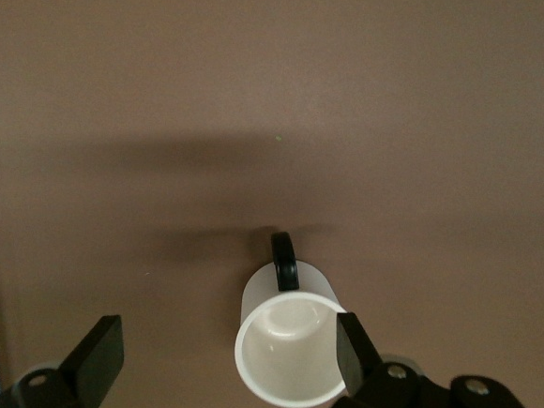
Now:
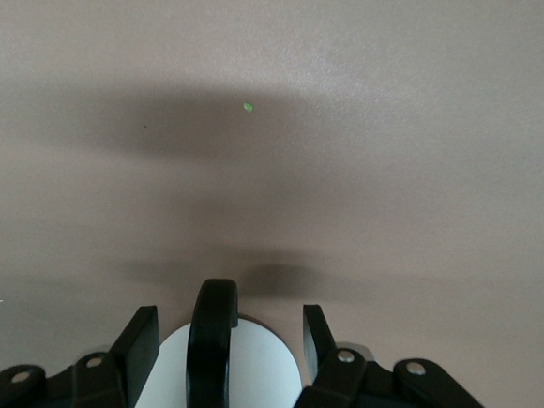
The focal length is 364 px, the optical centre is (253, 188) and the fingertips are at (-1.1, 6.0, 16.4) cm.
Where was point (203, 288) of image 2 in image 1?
[274, 237]
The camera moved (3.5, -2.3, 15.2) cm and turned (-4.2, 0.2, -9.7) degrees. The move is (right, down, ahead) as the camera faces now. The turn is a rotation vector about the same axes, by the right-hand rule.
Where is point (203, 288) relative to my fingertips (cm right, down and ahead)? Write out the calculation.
Match in image 1: (274, 237)
Lens distortion: small
Corrected for the turn = (274, 237) rotated by (4.2, -0.2, 9.7) degrees = (266, 213)
Parallax in y = 213 − 288 = -75 px
Pixels from centre = 213 − 188 = 25 px
Depth = (focal length × move down − pixels from centre × move ahead) ÷ parallax = (364 × (-2.3) − 25 × 15.2) ÷ (-75) = (-837.2 − 380) ÷ (-75) = -1217.2 ÷ (-75) = 16.2 cm
Right of the camera = (x − centre x) × depth ÷ focal length = (203 − 253) × 16.2 ÷ 364 = -2.2 cm
Down from the camera = (y − centre y) × depth ÷ focal length = (288 − 188) × 16.2 ÷ 364 = 4.5 cm
Offset = (right, down, depth) − fingertips = (-2.2, 4.5, 16.2) − (-1.1, 6.0, 16.4) = (-1.1, -1.5, -0.2) cm
Between the fingers? maybe
